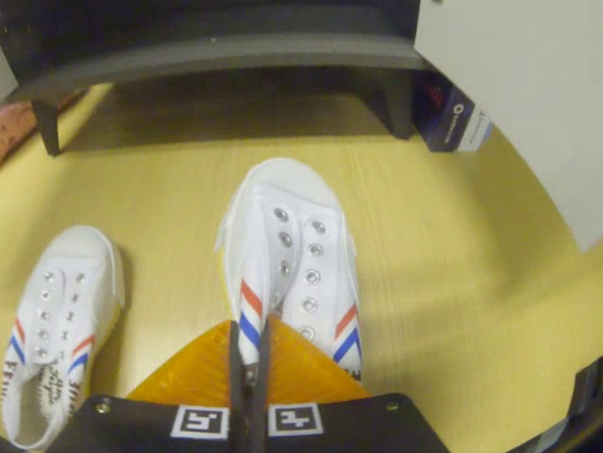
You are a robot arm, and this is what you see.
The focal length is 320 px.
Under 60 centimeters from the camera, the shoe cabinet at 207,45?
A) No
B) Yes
B
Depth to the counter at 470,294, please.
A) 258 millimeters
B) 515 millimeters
A
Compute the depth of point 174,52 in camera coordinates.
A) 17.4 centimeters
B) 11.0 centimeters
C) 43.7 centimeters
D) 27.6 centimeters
D
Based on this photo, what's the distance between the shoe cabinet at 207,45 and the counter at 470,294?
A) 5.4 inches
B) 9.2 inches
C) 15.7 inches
C
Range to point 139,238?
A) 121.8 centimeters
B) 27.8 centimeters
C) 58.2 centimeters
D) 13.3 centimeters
B
